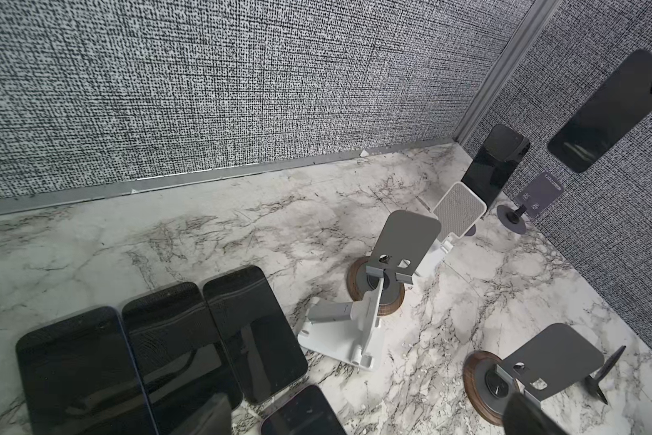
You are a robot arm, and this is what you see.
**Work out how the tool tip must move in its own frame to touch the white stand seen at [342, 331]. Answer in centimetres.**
2.7 cm left / 16.2 cm down / 21.8 cm forward

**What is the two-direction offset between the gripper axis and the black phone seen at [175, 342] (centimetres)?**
19.6 cm left / 12.2 cm down

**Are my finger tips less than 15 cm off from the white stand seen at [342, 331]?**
No

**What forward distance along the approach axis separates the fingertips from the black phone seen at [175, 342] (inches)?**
6.3 in

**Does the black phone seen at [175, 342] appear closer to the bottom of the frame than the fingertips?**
No

